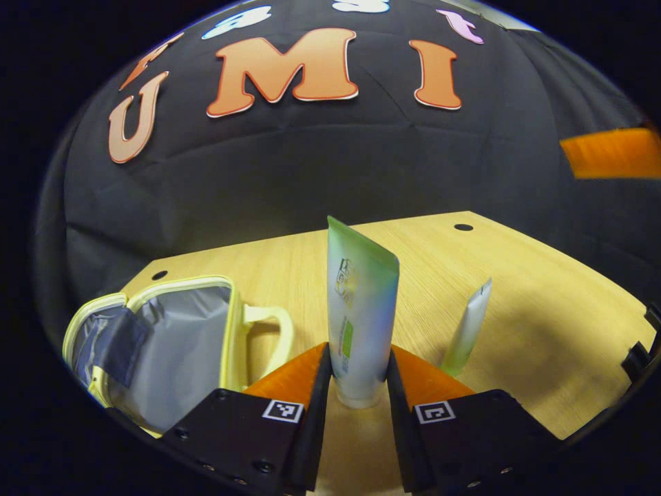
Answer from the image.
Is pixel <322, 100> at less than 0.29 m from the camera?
No
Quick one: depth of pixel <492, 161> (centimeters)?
48.4 cm
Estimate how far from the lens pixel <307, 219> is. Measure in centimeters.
58.4 cm
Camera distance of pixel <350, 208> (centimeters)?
57.1 cm
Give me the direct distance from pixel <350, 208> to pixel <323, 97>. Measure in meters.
0.339 m
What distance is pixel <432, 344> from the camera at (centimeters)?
20.0 cm
